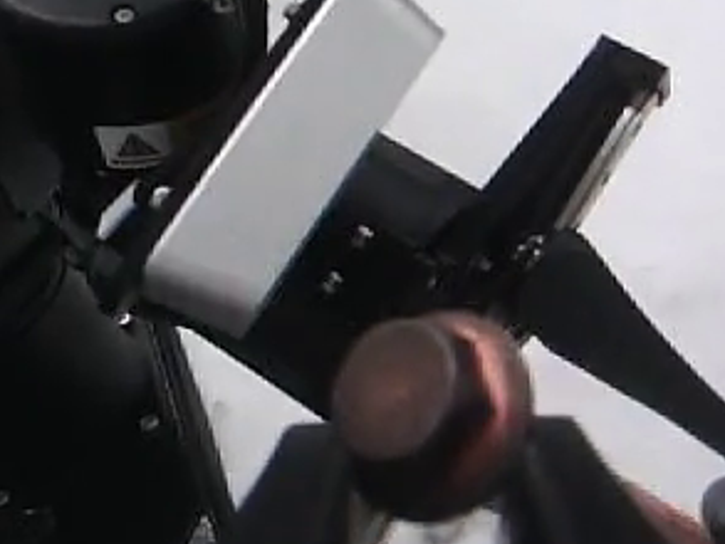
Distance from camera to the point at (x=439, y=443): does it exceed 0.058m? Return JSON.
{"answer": true}
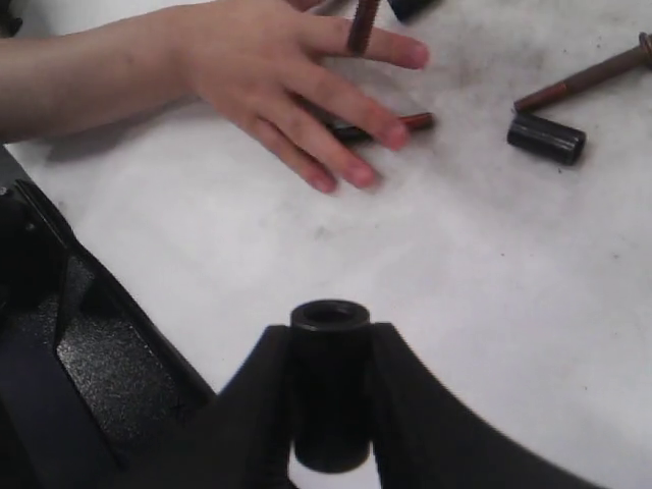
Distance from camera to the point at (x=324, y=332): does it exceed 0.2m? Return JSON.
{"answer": false}
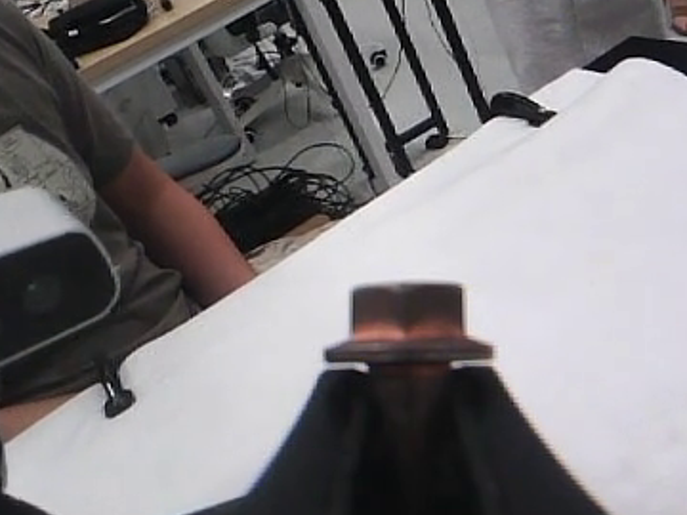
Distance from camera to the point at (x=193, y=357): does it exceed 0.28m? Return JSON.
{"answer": true}
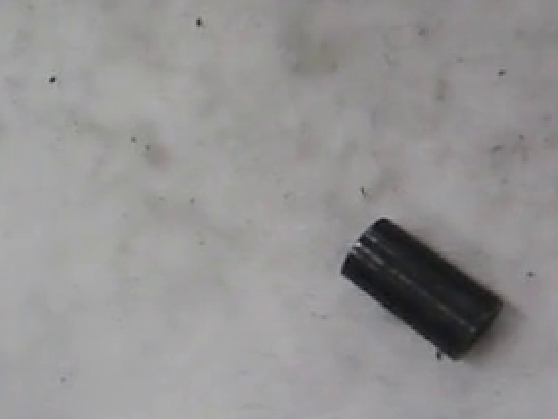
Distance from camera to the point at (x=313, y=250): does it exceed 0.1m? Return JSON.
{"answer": true}
